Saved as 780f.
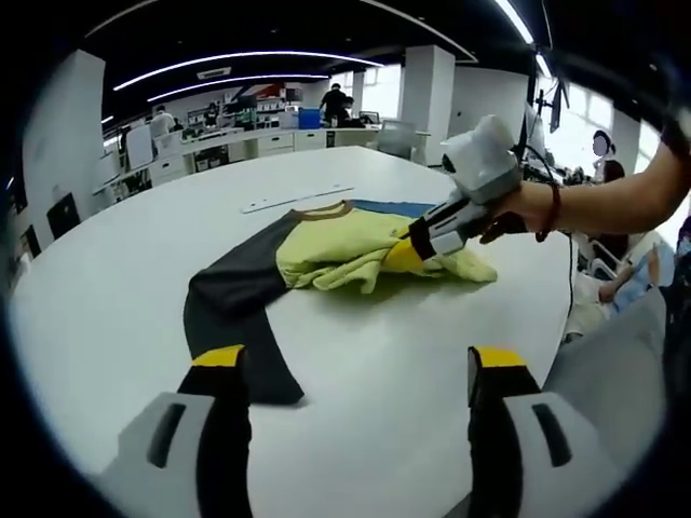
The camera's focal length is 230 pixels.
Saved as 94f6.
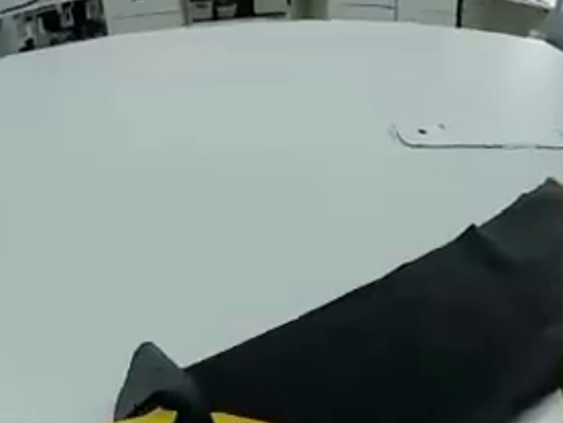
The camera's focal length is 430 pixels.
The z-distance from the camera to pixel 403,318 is 242 mm.
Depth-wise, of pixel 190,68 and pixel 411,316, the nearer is pixel 411,316.
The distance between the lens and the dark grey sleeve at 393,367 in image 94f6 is 214 mm.
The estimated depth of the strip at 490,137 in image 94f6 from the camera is 459 mm.
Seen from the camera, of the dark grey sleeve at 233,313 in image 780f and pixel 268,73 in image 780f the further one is pixel 268,73 in image 780f.
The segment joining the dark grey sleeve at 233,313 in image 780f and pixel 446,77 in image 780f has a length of 5133 mm.
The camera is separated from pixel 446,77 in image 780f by 3290 mm.
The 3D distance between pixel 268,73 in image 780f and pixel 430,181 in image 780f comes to 6795 mm.
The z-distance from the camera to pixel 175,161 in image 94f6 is 411 mm.
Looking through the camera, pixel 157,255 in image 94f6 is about 298 mm away.
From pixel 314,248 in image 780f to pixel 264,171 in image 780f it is 533 mm.
